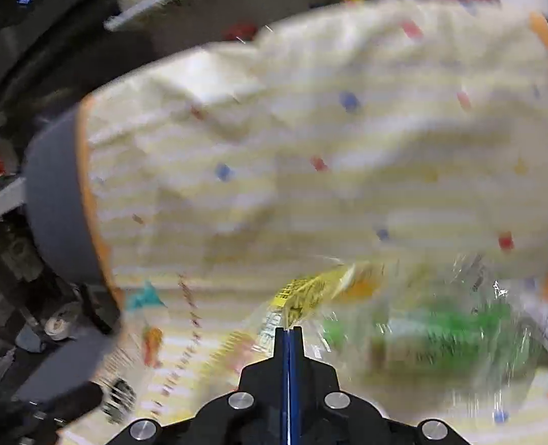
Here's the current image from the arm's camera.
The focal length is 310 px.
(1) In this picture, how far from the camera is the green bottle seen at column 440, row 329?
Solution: 23.7 cm
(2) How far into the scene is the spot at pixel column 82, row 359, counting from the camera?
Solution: 39.5 cm
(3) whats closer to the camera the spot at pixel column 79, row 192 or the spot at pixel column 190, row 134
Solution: The spot at pixel column 190, row 134
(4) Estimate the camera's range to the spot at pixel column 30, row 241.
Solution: 107.8 cm
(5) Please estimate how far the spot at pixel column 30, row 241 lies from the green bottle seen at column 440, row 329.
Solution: 148.8 cm
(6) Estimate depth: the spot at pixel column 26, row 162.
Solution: 41.6 cm
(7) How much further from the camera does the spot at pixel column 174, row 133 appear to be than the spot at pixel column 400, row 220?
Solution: 5.5 cm
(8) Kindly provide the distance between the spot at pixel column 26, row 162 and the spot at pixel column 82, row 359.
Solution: 35.0 cm
